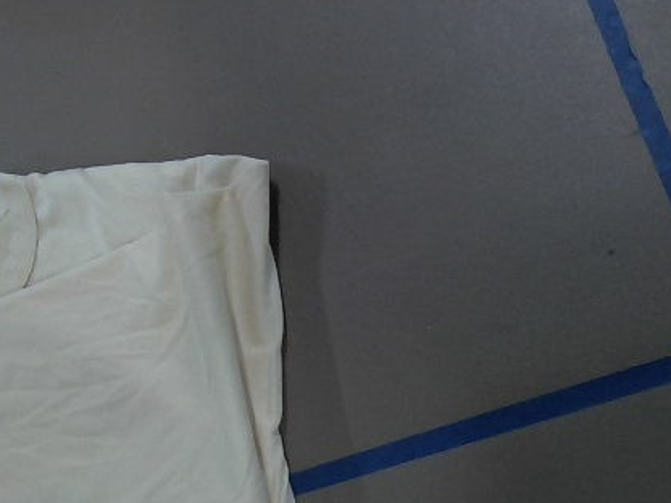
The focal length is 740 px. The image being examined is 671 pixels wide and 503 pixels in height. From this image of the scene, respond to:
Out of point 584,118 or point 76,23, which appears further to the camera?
point 76,23

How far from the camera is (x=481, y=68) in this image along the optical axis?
0.341 m

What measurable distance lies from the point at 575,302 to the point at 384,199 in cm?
9.8

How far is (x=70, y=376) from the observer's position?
388 mm

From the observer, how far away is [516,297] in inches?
12.48

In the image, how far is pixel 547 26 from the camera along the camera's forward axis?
334 millimetres

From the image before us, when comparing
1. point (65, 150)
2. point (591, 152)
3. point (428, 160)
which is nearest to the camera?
point (591, 152)

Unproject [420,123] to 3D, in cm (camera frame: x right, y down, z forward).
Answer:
(4.0, -6.0, 34.7)

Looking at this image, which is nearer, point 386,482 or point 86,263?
point 386,482

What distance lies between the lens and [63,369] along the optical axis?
0.390m

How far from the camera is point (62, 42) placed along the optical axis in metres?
0.435

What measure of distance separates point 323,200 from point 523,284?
0.103m

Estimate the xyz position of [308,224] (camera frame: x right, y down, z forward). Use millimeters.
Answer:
(-13, -13, 359)

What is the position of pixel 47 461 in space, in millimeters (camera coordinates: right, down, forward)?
(-146, 107, 383)

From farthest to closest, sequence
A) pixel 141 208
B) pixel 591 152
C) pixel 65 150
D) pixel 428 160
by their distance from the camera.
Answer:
1. pixel 65 150
2. pixel 141 208
3. pixel 428 160
4. pixel 591 152

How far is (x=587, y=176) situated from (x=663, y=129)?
3.6 cm

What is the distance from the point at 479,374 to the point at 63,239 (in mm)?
235

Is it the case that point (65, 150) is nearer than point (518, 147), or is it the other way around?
point (518, 147)

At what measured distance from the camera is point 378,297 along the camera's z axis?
34.0 cm

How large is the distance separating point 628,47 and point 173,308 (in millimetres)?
244

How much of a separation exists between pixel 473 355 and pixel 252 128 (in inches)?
6.30

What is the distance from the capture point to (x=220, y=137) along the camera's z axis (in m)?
0.386

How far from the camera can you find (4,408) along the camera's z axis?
0.400 meters
